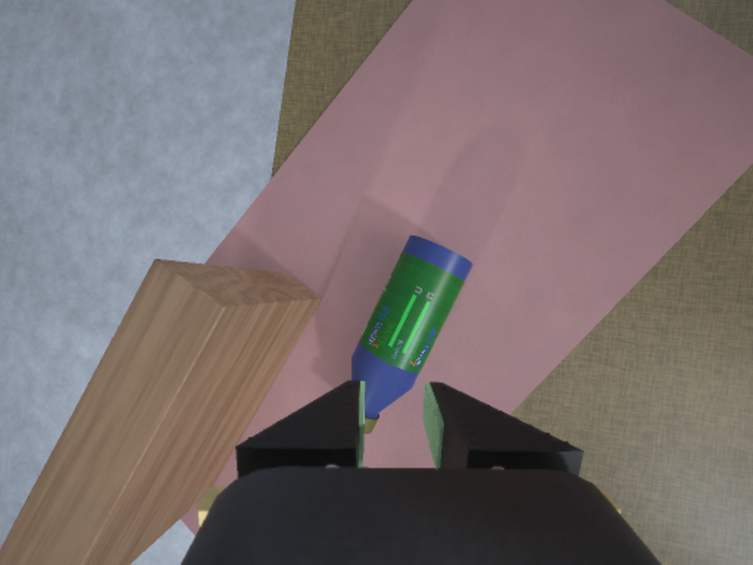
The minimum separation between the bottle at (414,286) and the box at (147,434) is 5cm.
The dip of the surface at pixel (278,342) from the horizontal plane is 90 deg.
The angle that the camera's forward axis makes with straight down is 10 deg.
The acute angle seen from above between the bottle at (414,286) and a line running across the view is 64 deg.
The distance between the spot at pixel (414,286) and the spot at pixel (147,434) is 18cm.
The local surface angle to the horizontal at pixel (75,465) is 0 deg.
